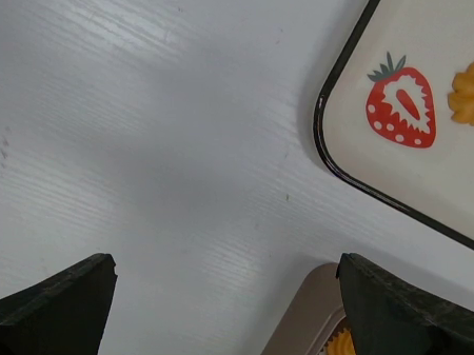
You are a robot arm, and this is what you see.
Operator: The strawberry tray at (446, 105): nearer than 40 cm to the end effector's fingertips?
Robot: yes
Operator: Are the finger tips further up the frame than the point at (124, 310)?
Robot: yes
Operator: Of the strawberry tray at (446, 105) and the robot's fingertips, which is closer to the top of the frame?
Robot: the strawberry tray at (446, 105)
